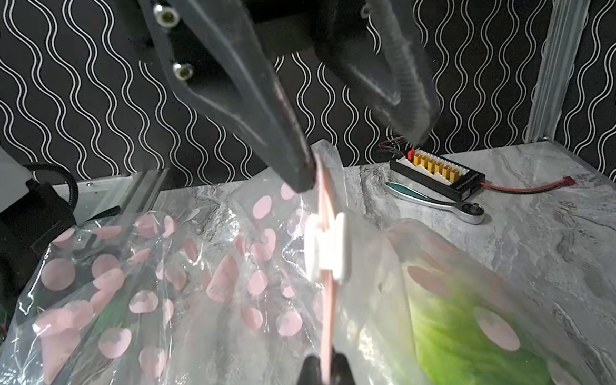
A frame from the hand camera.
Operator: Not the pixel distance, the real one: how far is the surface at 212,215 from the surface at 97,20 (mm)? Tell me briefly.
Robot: My estimate is 321 mm.
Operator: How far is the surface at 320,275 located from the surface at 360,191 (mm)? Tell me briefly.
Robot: About 455 mm.
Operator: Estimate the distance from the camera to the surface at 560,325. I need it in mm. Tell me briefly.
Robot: Its depth is about 345 mm.
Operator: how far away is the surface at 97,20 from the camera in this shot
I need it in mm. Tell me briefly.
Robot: Maybe 539 mm.
